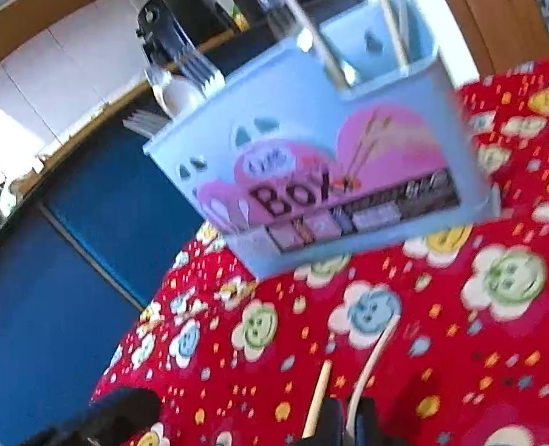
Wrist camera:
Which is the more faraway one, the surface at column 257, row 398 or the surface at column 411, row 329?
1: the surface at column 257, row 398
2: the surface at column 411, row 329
1
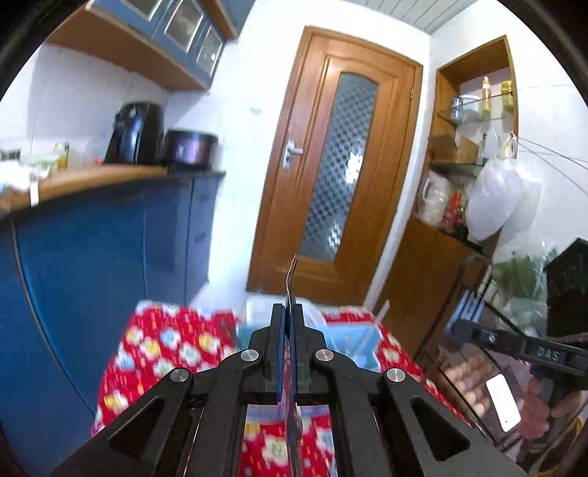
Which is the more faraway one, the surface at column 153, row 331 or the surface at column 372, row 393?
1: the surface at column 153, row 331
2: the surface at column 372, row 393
1
